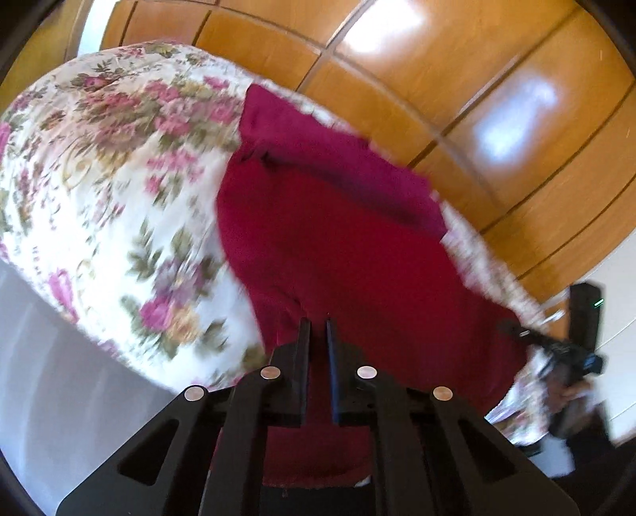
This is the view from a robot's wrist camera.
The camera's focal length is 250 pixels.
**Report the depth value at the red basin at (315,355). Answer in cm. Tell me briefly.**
This photo doesn't show any red basin.

**So how far away from us is the dark red garment at (338,246) in this picture? Answer in cm. Tell me briefly.**
Approximately 21.9 centimeters.

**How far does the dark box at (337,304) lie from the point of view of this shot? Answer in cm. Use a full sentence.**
I don't see the dark box anywhere in the frame.

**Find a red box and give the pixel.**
I can't find the red box in this picture.

